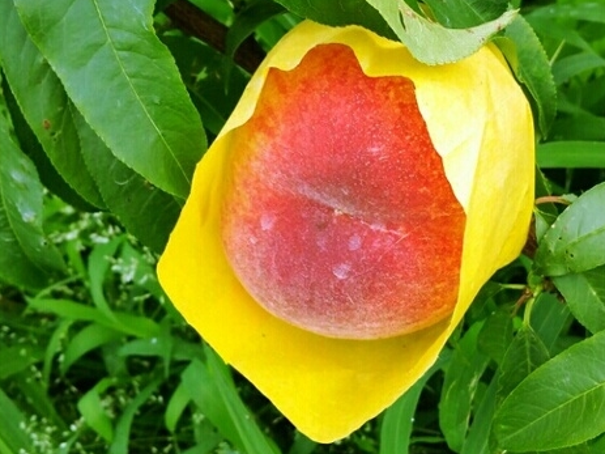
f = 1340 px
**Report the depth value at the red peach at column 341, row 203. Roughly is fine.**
35 cm

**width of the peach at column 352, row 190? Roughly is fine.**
8 cm

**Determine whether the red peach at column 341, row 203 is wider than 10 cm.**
no

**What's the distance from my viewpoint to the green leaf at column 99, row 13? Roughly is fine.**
33 cm

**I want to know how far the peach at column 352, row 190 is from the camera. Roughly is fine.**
35 cm

